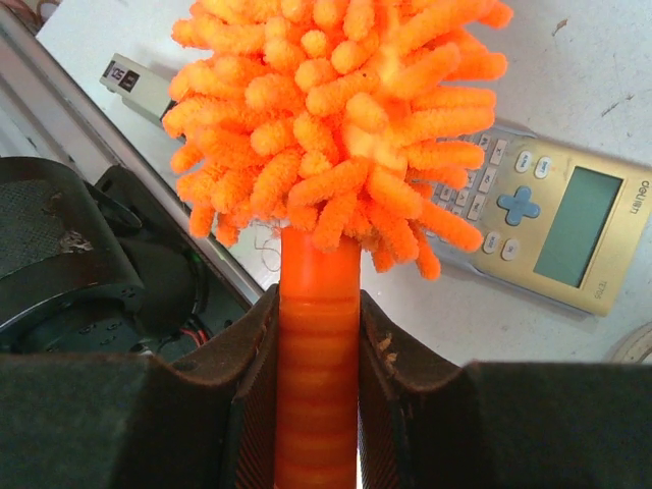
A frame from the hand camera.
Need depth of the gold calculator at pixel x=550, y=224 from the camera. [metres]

0.208 metres.

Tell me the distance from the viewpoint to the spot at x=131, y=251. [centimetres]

21.7 centimetres.

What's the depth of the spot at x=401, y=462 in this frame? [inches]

2.4 inches.

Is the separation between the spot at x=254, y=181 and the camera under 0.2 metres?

Yes.

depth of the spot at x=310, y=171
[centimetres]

9.5 centimetres.

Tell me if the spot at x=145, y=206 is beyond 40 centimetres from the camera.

No.

